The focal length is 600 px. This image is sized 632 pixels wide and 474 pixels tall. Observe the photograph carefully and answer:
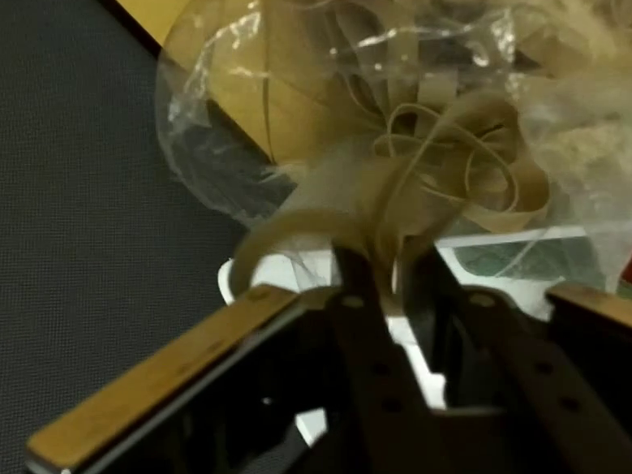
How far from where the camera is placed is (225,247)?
1.637ft

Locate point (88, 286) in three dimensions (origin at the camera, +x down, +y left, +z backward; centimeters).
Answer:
(3.5, 16.2, -41.6)

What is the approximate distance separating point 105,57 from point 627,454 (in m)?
0.489

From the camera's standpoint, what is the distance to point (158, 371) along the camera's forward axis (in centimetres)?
10.2

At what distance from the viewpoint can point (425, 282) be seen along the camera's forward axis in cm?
14.4

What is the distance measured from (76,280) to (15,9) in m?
0.222

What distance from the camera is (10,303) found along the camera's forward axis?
1.243 ft

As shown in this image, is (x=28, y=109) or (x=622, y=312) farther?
(x=28, y=109)

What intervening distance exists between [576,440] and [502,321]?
0.136 feet

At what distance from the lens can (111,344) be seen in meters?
0.416

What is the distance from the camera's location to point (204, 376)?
10.0cm

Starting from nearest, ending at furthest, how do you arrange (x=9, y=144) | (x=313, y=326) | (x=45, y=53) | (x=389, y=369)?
(x=389, y=369), (x=313, y=326), (x=9, y=144), (x=45, y=53)

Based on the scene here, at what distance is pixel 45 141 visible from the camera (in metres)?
0.428

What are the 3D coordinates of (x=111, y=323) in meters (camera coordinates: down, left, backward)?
(0.062, 0.146, -0.420)

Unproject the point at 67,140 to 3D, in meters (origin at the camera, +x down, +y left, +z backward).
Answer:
(-0.073, 0.189, -0.440)

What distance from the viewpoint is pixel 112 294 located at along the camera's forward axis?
1.399ft

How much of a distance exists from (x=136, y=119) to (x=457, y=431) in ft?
1.463

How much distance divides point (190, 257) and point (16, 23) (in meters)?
0.226

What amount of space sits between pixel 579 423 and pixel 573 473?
0.011 m

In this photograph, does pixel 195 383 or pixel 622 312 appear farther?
pixel 622 312

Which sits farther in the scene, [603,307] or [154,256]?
[154,256]

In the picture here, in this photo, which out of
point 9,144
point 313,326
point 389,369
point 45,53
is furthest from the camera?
point 45,53

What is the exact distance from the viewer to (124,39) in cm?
48.3
